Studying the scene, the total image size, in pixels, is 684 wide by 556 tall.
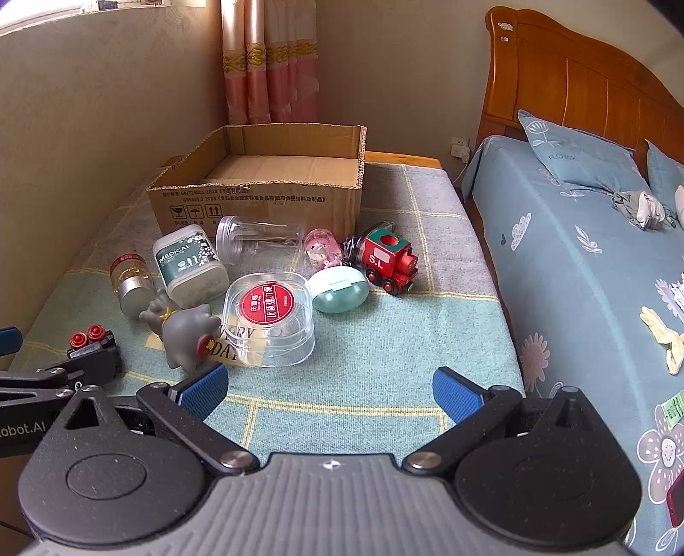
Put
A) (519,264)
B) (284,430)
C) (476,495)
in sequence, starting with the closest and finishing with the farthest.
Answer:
(476,495) → (284,430) → (519,264)

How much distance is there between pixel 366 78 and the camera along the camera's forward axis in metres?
1.157

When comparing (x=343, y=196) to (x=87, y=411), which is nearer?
(x=87, y=411)

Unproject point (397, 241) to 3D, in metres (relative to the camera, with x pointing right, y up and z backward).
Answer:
(0.061, 0.049, -0.298)

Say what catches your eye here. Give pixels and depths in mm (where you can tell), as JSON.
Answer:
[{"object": "blanket-covered tabletop", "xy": [384, 342], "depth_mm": 277}, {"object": "mint oval case", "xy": [338, 293], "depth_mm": 288}, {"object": "clear jar", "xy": [256, 239]}, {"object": "bed", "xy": [599, 256], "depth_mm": 552}, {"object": "clear round-cornered case", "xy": [269, 319]}, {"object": "red toy train", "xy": [391, 261], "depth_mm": 290}]

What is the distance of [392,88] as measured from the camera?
1.176 m

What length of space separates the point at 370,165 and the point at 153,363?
17.97 inches

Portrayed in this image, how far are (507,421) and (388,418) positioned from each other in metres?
0.165

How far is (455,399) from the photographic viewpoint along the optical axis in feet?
0.359

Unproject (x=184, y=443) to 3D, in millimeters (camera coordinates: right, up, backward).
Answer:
(-34, -34, -61)

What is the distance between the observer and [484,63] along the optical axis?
0.996 m

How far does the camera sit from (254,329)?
23.7cm

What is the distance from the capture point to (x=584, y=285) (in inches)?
19.97

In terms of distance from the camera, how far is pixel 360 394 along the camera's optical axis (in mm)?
242

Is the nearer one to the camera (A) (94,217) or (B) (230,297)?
(B) (230,297)

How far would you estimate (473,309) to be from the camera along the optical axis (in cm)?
30.3

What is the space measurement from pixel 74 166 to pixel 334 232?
0.401 meters

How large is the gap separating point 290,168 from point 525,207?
2.299ft
